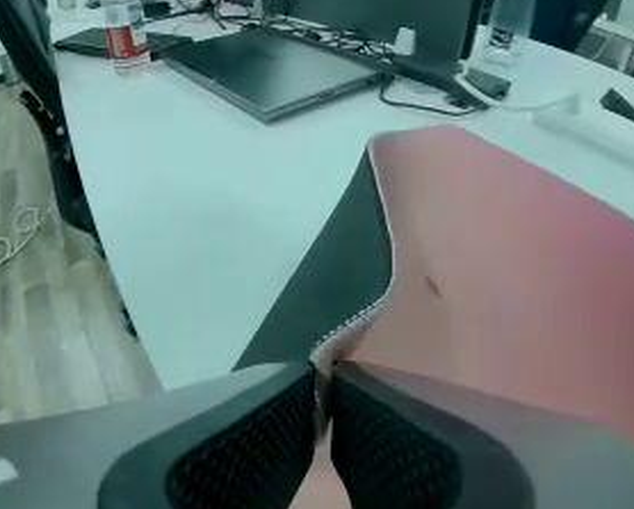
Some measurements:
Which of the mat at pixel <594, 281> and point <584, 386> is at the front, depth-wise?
Point <584, 386>
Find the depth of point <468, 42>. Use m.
0.483 meters
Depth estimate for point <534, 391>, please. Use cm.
17.4 centimeters
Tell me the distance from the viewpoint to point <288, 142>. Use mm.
348 millimeters
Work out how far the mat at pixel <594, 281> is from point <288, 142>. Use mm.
308 millimeters
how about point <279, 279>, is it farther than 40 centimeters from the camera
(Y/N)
N
